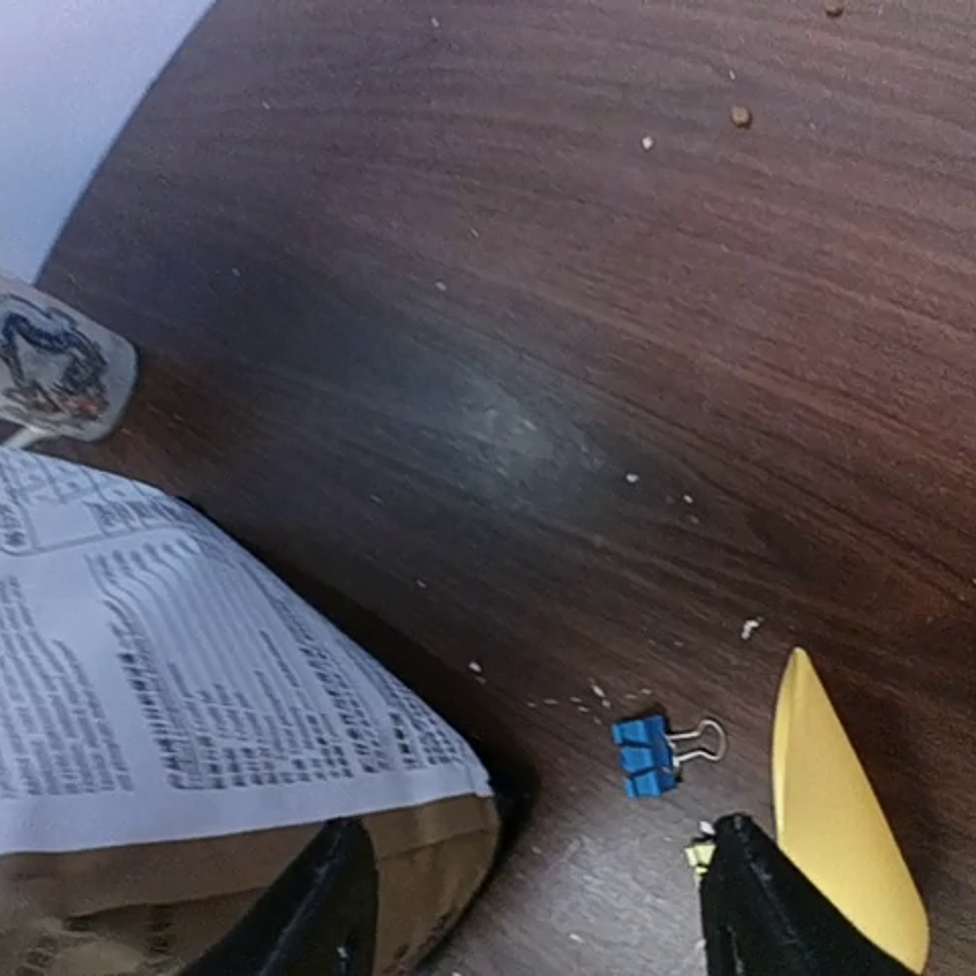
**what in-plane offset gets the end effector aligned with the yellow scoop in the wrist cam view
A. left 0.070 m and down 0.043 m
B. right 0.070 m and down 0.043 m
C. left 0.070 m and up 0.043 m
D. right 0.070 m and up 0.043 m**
B

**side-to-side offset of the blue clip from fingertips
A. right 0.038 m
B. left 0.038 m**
A

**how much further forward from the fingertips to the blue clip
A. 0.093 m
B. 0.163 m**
A

